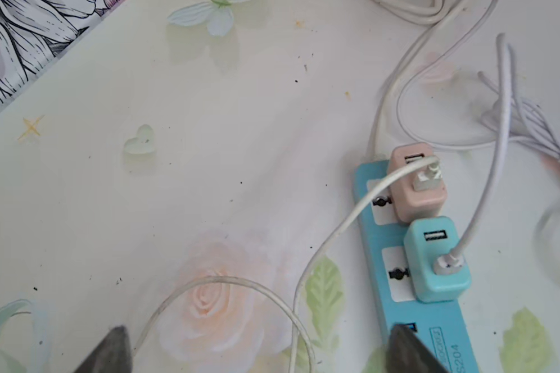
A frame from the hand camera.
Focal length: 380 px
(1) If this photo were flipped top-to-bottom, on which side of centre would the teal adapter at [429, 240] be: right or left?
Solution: Right.
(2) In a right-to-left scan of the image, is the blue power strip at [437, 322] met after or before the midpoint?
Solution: Before.
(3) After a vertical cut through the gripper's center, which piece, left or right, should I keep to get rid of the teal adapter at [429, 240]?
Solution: Left.
